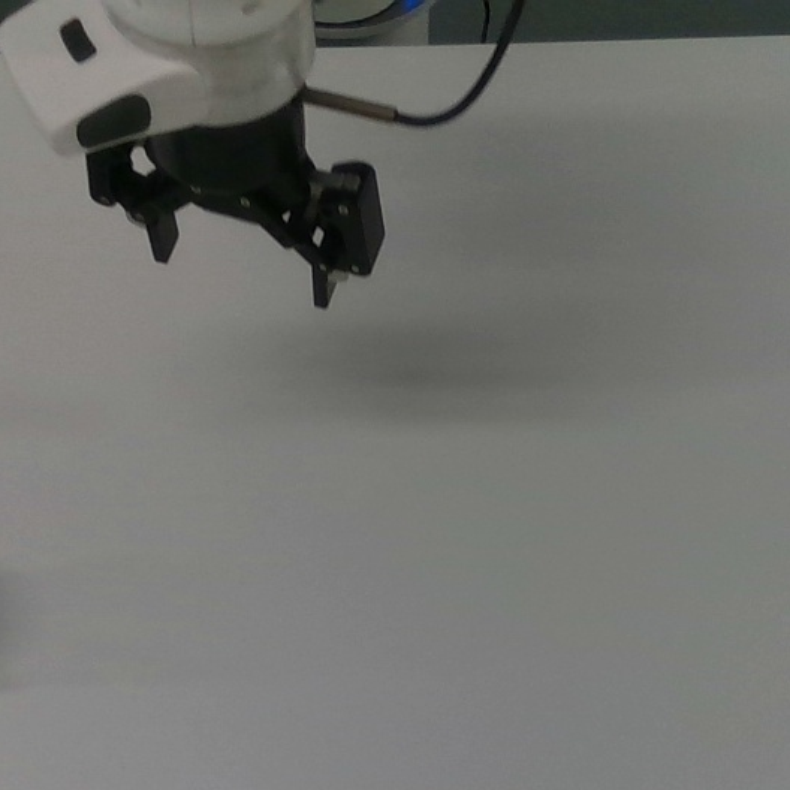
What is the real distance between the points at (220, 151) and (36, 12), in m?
0.093
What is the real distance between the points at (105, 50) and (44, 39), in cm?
2.9
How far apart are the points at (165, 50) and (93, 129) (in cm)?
4.4
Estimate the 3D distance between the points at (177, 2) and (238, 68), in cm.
3.9
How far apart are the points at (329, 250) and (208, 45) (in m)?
0.171
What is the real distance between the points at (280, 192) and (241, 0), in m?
0.140
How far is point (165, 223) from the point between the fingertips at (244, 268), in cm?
4.9
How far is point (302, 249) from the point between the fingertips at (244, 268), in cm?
6.6
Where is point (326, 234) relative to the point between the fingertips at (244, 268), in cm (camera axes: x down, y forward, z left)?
-0.9, -4.3, -4.9
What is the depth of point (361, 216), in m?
0.654
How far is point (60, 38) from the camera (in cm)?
54.0
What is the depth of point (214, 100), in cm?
55.5
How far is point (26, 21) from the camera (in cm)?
54.5
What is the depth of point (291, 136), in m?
0.612
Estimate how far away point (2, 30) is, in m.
0.548
